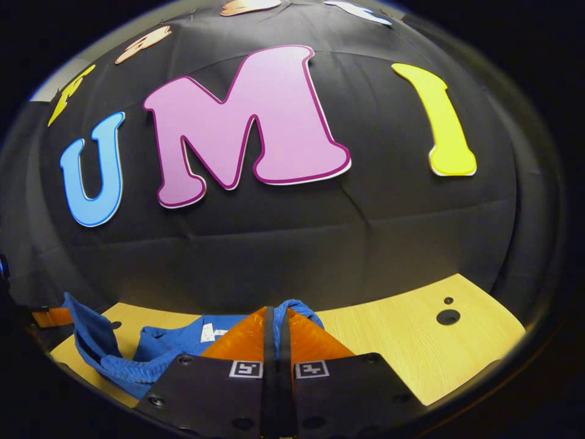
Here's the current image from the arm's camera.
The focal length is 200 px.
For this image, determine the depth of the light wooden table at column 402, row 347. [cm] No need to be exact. 23
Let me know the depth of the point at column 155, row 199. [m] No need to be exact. 0.30
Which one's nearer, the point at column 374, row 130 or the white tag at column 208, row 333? point at column 374, row 130
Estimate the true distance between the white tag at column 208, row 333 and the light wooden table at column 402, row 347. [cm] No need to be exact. 40
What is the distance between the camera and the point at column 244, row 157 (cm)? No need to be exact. 28
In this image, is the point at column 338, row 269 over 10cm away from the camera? yes
